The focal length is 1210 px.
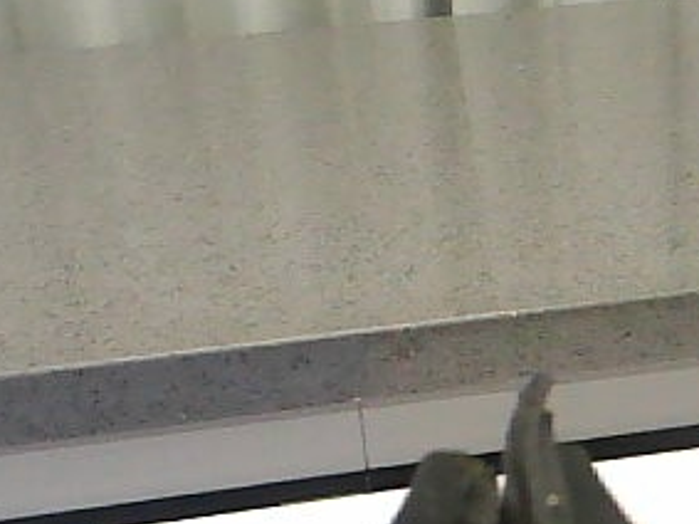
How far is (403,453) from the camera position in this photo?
625 mm

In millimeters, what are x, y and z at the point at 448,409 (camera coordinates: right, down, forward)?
(50, 75, 614)

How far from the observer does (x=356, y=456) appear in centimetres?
62.6

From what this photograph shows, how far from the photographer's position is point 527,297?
60.3 cm

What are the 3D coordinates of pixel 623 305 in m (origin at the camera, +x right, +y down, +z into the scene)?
(0.135, 0.022, 0.588)

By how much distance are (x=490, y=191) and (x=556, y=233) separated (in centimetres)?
8.3

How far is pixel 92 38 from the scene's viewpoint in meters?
1.201

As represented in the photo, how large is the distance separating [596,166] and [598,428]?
0.667 ft

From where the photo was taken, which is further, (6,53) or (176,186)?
(6,53)

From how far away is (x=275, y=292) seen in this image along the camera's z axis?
0.647 meters

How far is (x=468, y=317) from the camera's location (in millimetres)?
593

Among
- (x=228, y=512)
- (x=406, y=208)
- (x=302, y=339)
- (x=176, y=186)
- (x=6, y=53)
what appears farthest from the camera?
(x=6, y=53)

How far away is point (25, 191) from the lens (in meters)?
0.841

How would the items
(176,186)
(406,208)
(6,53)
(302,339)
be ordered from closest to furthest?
(302,339)
(406,208)
(176,186)
(6,53)

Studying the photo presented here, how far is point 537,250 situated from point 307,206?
6.61 inches

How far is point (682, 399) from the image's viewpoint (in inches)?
24.34

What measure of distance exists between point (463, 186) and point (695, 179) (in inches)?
5.69

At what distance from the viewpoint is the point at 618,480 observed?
61.3 cm

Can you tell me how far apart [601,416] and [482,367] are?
7.3cm

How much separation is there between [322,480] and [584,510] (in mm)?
543

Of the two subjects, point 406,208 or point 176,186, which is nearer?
point 406,208

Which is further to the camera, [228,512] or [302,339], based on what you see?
[228,512]

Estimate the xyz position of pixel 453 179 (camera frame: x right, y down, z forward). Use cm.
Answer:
(6.6, -5.3, 77.6)
